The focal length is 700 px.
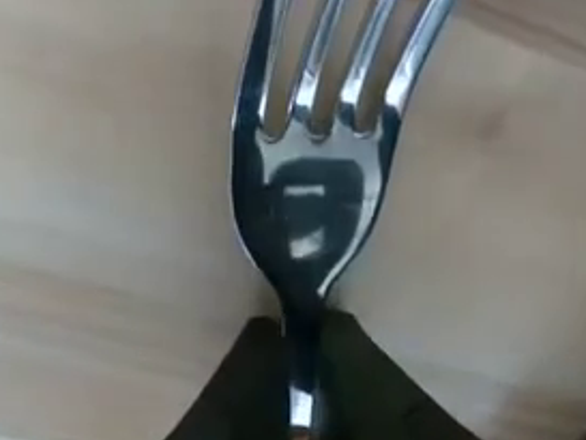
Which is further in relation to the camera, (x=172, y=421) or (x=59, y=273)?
(x=172, y=421)

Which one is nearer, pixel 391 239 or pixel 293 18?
pixel 293 18

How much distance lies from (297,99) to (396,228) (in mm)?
30

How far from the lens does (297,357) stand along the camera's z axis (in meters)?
0.09

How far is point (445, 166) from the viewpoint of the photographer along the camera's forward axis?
111 mm

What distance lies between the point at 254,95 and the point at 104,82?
2.1 centimetres

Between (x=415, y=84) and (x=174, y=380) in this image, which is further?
(x=174, y=380)

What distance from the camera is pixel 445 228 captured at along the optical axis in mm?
117

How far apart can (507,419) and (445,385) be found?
0.060ft

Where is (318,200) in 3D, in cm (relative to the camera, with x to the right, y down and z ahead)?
(0.3, -0.3, 10.2)

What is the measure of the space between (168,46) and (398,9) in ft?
0.10

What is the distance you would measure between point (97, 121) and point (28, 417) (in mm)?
60

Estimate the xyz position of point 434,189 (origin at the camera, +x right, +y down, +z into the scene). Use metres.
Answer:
(0.022, -0.005, 0.113)

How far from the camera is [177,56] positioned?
93mm

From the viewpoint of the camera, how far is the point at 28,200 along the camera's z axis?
10.0 centimetres

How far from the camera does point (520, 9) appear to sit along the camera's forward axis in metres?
0.10

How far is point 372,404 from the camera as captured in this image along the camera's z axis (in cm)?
7.5

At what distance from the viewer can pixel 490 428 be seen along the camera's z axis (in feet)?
0.47

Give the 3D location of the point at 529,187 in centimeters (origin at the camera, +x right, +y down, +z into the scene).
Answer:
(3.7, -0.5, 11.6)

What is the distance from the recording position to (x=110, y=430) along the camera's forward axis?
12.7 cm

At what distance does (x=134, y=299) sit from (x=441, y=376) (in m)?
0.06
